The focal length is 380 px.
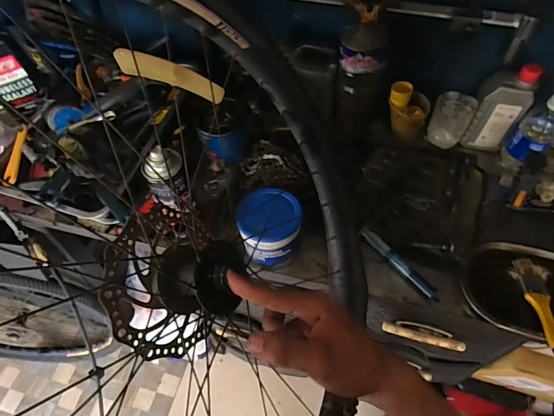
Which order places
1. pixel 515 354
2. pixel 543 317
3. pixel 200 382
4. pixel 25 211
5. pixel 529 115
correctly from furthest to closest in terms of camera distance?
pixel 200 382 > pixel 515 354 > pixel 25 211 > pixel 529 115 > pixel 543 317

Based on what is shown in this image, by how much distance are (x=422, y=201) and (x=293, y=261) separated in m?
0.264

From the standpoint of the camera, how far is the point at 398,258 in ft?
2.040

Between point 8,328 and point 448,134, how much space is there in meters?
1.339

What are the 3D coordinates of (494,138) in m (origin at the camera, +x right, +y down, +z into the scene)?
(0.421, -0.134, 0.730)

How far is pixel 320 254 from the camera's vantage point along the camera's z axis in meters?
0.652

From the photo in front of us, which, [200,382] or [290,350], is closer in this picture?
[290,350]

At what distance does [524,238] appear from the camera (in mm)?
649

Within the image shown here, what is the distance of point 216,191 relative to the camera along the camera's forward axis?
0.745m

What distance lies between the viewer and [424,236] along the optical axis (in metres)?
0.655

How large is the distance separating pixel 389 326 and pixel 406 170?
29.6 cm

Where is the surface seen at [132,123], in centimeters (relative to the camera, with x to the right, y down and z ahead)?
(-28.0, -16.3, 73.3)

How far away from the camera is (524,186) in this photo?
0.606m

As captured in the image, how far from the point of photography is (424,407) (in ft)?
0.977

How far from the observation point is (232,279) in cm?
33.0

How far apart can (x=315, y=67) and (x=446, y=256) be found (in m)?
0.410

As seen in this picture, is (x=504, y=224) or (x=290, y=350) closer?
(x=290, y=350)

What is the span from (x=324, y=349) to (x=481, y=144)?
25.05 inches

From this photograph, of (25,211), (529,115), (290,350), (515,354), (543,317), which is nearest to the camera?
(290,350)

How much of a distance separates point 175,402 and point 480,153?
1.230m

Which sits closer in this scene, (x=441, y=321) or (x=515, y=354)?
(x=441, y=321)

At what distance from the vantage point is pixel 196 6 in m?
0.391

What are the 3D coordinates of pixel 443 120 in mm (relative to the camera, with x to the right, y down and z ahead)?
(314, -165, 714)
